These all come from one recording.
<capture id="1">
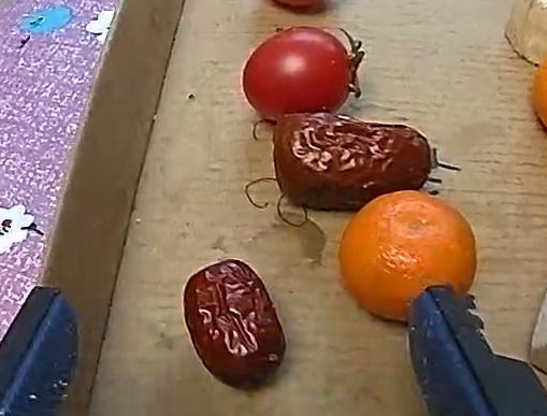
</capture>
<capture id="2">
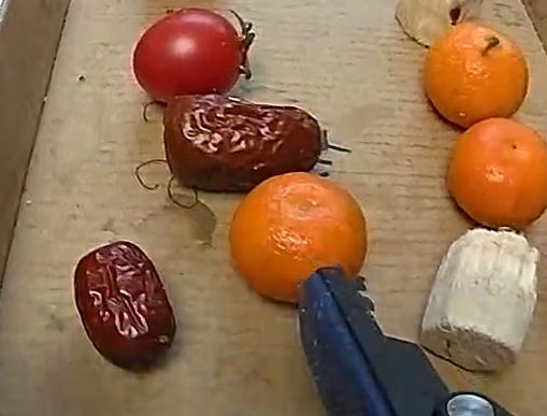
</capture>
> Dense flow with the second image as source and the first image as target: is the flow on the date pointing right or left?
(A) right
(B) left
A
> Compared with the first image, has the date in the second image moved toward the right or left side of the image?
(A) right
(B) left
B
